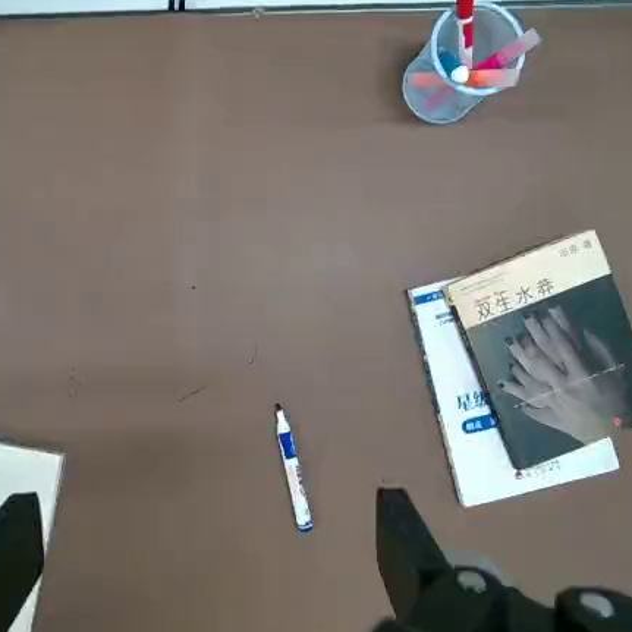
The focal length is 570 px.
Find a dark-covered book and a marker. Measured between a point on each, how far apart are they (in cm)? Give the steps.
Dark-covered book: pixel (555, 349), depth ~ 58.5 cm
Marker: pixel (283, 434), depth ~ 60.0 cm
Offset in the image plane ~ 29.5 cm
Depth offset = 60.0 - 58.5 = 1.5 cm
Distance = sqrt(offset in the image plane**2 + depth offset**2) = sqrt(29.5**2 + 1.5**2) = 29.5 cm
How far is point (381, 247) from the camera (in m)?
0.617
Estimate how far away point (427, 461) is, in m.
0.609
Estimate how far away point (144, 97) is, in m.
0.621
